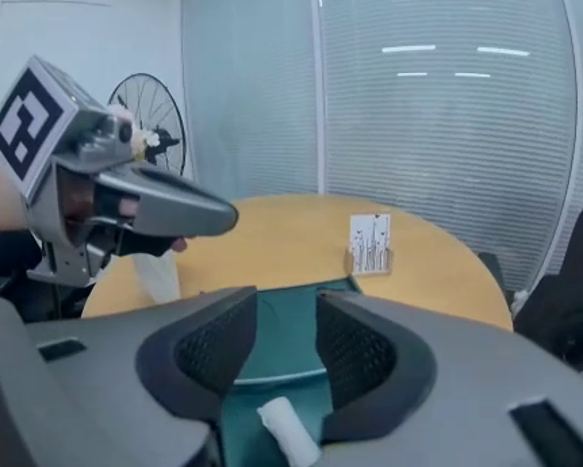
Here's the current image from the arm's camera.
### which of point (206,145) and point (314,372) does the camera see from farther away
point (206,145)

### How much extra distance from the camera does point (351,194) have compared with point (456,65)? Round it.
47 cm

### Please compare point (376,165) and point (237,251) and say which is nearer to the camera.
point (237,251)

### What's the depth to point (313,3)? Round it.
58 cm

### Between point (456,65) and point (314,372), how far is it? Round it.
100 cm

